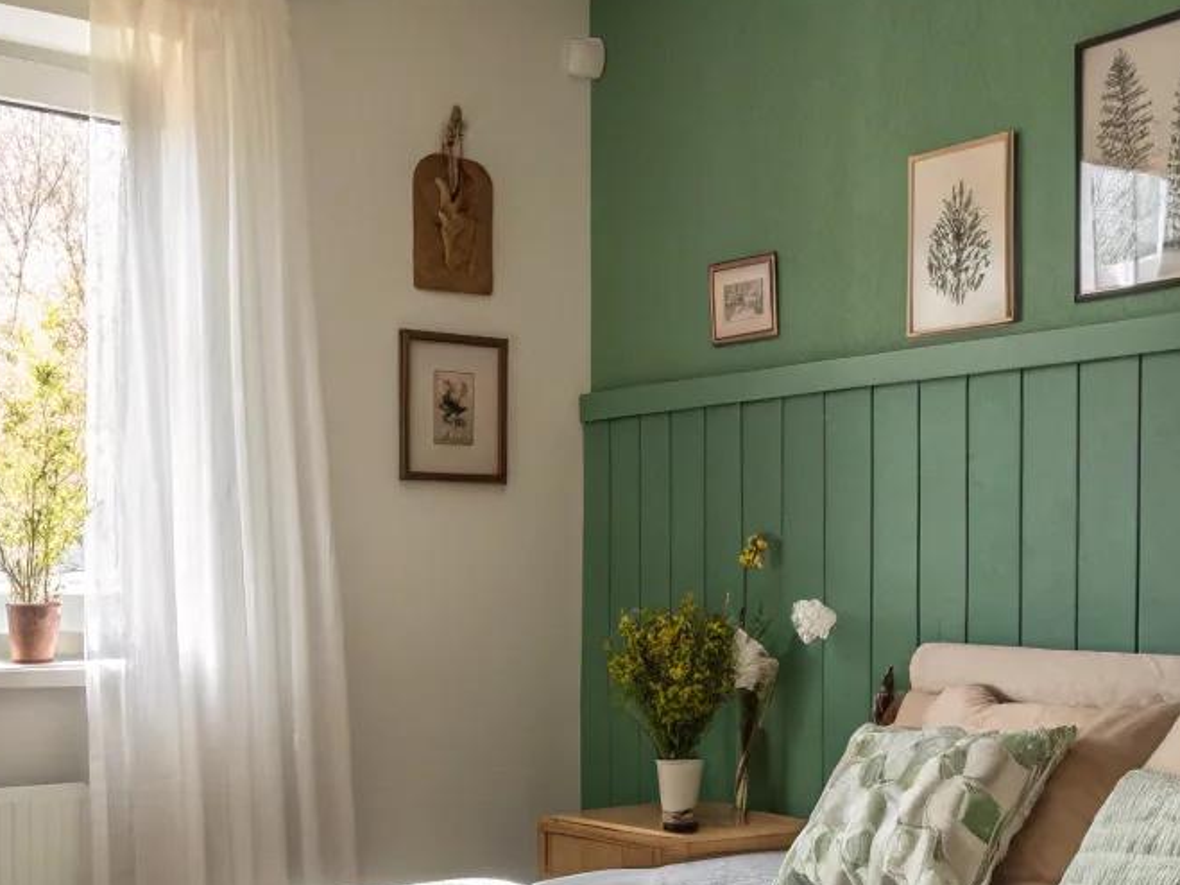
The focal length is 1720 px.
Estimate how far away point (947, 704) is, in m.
3.314
